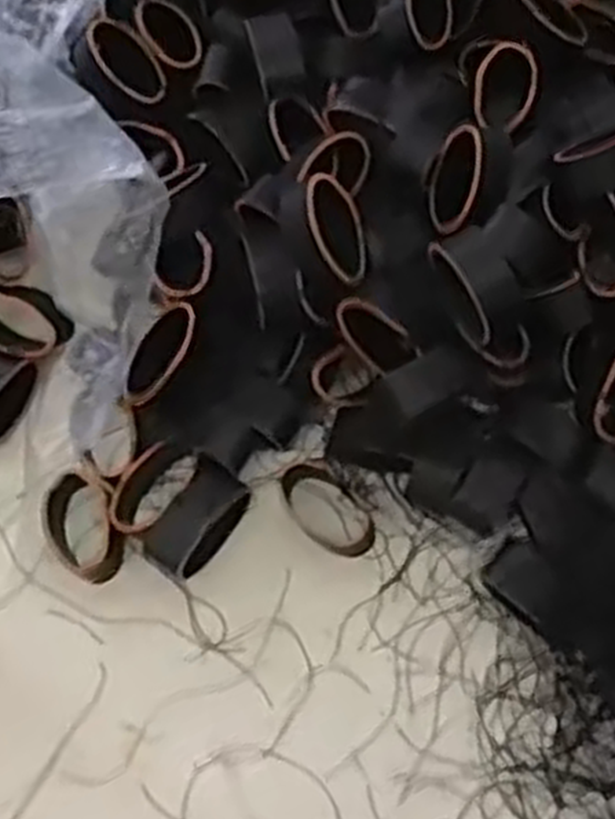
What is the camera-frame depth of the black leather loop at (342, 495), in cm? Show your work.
Edge pixels: (290, 467), (363, 555)
Actual span across the view: about 4.2 cm
Span in pixels = sqrt((363 - 290)^2 + (555 - 467)^2) = 114 px
Focal length: about 1040 px
Distance from the camera = focal length * actual span / span in pixels = 1040 * 4.2 / 114 = 38.3 cm
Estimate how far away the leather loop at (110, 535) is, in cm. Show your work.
Edge pixels: (84, 469), (85, 581)
Actual span across the view: about 4.2 cm
Span in pixels = sqrt((85 - 84)^2 + (581 - 469)^2) = 112 px
Distance from the camera = focal length * actual span / span in pixels = 1040 * 4.2 / 112 = 39.0 cm
